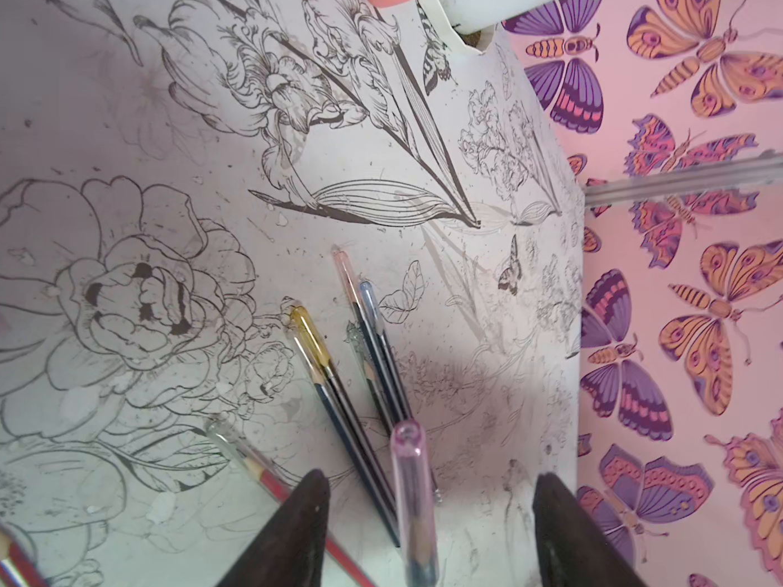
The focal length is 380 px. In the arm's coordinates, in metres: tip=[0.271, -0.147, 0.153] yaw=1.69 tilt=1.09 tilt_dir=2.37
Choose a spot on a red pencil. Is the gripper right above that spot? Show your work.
Red pencil: pixel (8, 559)
Spot straight below the gripper: (178, 418)
Error right in the picture ≈ -0.051 m
Error up in the picture ≈ -0.035 m
Picture right, in the arm's axes = (cos(yaw), sin(yaw)) = (cos(1.69), sin(1.69)) = (-0.119, 0.993)
Picture up, in the arm's axes = (-sin(yaw), cos(yaw)) = (-0.993, -0.119)
Move = error right · picture right + error up · picture up = -0.051 · (-0.119, 0.993) + (-0.035) · (-0.993, -0.119) = (0.041, -0.046) m
Target = tip + move = (0.271, -0.147) + (0.041, -0.046) = (0.312, -0.193) m
Distance to move = √(0.041² + (-0.046)²) = 0.062 m
Lined up (within 0.02 m)? 0.062 ≥ 0.02, so no
